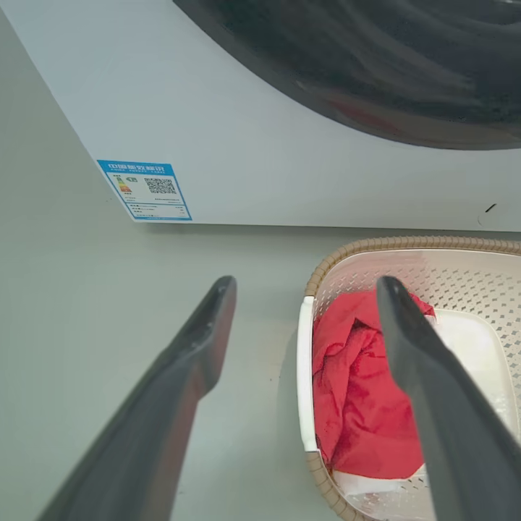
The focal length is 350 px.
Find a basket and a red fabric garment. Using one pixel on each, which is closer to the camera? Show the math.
Basket: pixel (501, 284), depth ≈ 39.3 cm
Red fabric garment: pixel (363, 413), depth ≈ 29.5 cm
Comparison: 29.5 < 39.3
Closer: red fabric garment
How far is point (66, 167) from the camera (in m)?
0.482
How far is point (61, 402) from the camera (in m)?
0.371
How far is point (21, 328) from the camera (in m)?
0.394
